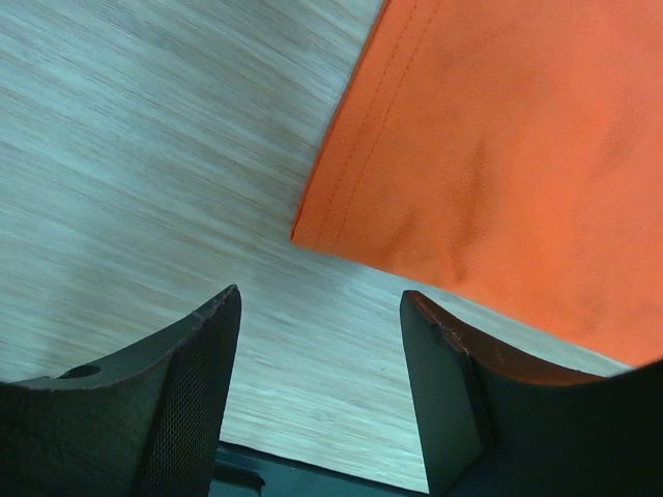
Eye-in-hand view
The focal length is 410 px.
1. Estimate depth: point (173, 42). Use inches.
roughly 5.2 inches
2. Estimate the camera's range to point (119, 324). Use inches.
roughly 6.5 inches
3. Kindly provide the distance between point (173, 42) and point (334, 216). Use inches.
roughly 3.2 inches
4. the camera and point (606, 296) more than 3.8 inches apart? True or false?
true
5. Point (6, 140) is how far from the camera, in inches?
roughly 5.3 inches
